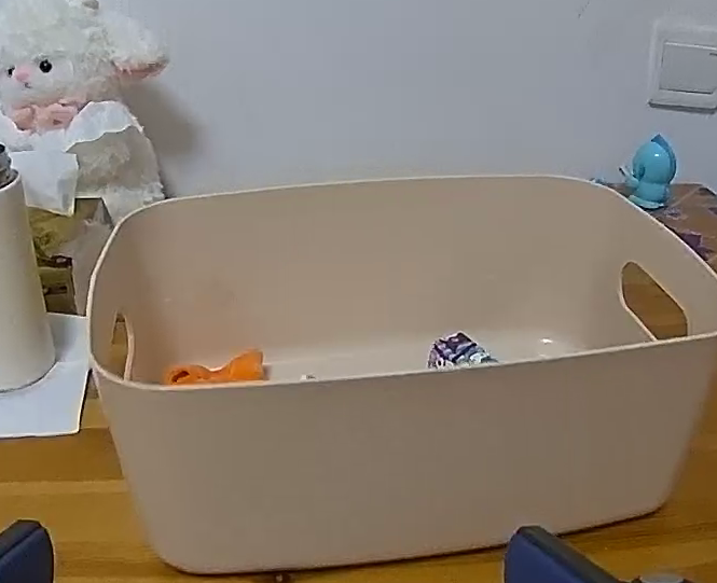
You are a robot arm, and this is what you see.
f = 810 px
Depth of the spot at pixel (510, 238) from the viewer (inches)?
20.0 in
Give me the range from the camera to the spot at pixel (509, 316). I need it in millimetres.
528 mm
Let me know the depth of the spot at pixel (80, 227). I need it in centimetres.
58.3 cm
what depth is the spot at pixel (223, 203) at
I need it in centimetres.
46.9 cm
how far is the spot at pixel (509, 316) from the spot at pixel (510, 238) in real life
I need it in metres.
0.054 m
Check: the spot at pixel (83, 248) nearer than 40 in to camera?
Yes
